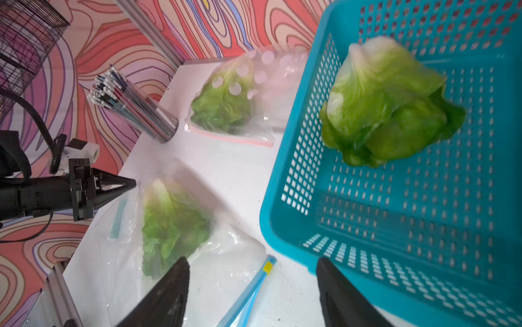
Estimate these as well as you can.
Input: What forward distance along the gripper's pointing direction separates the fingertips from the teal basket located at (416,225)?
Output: 10.6 cm
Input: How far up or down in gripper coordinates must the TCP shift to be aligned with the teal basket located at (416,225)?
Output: down by 7.5 cm
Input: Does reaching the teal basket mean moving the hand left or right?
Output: right
